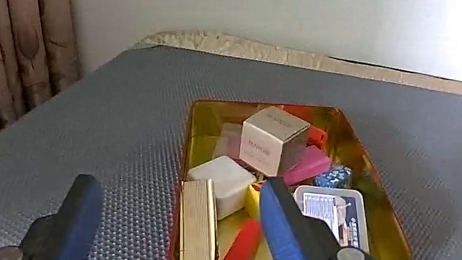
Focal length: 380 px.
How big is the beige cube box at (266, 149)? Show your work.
True span: about 5.9 cm
Edge pixels: (256, 170), (285, 112)
Span in pixels = sqrt((285 - 256)^2 + (170 - 112)^2) = 65 px
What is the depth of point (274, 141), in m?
0.308
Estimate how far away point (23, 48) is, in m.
0.820
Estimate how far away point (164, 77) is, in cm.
60.7
